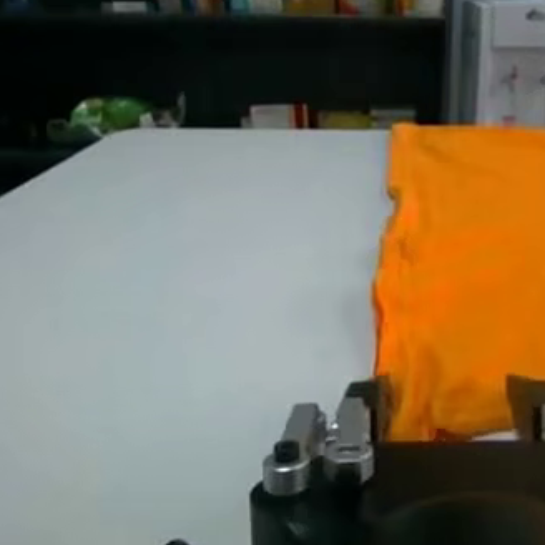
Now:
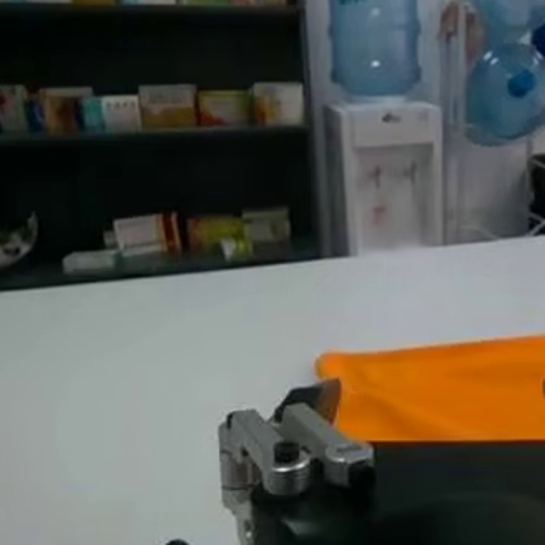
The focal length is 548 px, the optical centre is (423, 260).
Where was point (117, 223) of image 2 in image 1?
[253, 109]
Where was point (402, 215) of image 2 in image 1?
[534, 125]
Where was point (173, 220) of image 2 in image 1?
[304, 110]
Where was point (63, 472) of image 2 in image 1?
[183, 273]
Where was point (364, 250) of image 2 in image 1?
hidden
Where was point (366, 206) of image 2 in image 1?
[496, 113]
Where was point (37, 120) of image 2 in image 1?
[190, 0]
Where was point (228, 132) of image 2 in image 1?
[365, 19]
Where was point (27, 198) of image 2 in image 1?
[177, 78]
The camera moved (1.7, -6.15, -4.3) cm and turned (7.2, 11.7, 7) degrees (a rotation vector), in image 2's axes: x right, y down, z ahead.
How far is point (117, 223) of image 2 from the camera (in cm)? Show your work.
In image 1: (253, 109)
Lens distortion: small
Corrected for the turn = (253, 109) rotated by (-7.2, -11.7, -7) degrees = (112, 201)
Shift in y = 201 - 223 = -22 px
Pixels from centre = 201 - 260 = -59 px
Depth = (focal length · move down - pixels from centre · move ahead) / shift = (548 · (-6.15) - (-59) · (-4.3)) / (-22) = (-3370.2 - 253.7) / (-22) = -3623.9 / (-22) = 164.7 cm
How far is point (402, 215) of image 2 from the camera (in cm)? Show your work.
In image 1: (534, 125)
Lens distortion: small
Corrected for the turn = (534, 125) rotated by (-7.2, -11.7, -7) degrees = (407, 193)
Shift in y = 193 - 215 = -22 px
Pixels from centre = 193 - 260 = -67 px
Depth = (focal length · move down - pixels from centre · move ahead) / shift = (548 · (-6.15) - (-67) · (-4.3)) / (-22) = (-3370.2 - 288.1) / (-22) = -3658.3 / (-22) = 166.3 cm
